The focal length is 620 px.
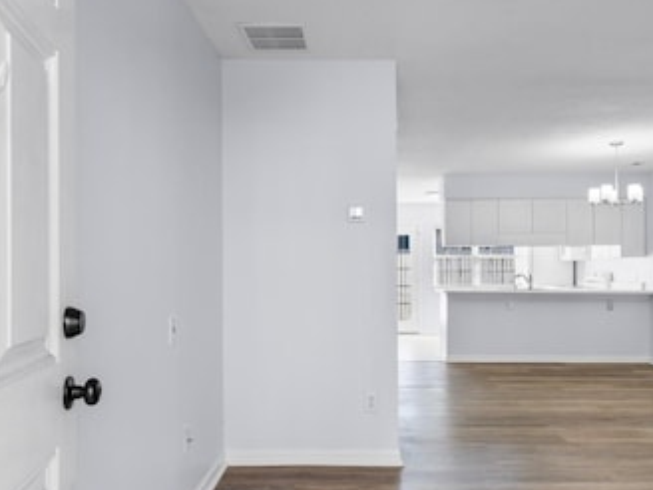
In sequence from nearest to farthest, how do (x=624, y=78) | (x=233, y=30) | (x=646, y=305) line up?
1. (x=233, y=30)
2. (x=624, y=78)
3. (x=646, y=305)

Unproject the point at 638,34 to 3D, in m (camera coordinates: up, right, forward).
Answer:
(1.16, 1.73, 3.40)

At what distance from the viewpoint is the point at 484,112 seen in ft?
16.7

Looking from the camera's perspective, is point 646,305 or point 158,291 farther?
point 646,305

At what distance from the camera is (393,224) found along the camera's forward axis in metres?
3.76

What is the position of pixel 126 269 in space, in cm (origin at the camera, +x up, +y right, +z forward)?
(-9, -69, 219)

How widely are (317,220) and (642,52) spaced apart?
7.16 feet

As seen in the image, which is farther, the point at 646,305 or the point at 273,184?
the point at 646,305

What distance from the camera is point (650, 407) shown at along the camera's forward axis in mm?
5217

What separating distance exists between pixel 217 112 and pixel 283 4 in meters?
0.90

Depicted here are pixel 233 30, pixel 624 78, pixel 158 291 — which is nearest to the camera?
pixel 158 291

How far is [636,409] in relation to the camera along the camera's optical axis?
203 inches

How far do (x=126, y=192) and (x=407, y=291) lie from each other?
30.8 ft

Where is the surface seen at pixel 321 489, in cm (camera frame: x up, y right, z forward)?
(-133, -2, 332)

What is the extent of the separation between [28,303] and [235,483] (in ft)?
9.00

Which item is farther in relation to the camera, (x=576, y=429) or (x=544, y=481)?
(x=576, y=429)

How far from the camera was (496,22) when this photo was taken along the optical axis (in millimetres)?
3264

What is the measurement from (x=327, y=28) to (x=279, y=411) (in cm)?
221

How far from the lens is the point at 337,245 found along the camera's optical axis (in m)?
3.79

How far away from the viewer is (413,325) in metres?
11.1

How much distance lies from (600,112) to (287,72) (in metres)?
2.74

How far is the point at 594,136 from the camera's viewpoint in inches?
231

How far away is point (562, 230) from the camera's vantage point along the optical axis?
313 inches
